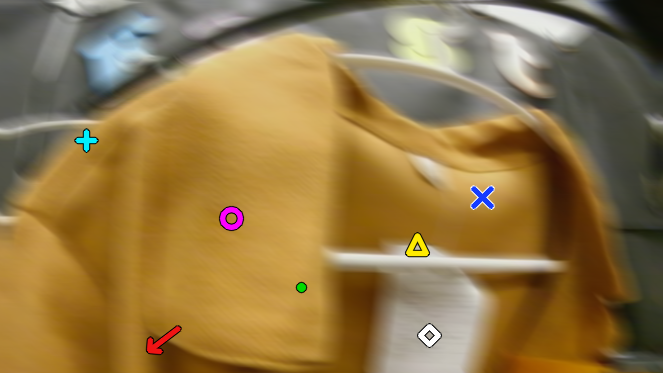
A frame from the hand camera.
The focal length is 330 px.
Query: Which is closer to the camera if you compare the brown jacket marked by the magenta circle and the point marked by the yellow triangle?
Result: I'd say the brown jacket marked by the magenta circle.
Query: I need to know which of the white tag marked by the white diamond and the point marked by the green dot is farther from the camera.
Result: The white tag marked by the white diamond is more distant.
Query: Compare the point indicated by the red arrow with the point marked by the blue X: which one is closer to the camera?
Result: That would be the point indicated by the red arrow.
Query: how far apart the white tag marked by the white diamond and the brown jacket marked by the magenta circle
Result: Approximately 11.1 centimetres.
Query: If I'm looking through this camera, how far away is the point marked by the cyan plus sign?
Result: 8.8 centimetres from the camera.
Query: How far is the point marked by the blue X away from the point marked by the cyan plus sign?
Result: The distance is about 16.8 centimetres.
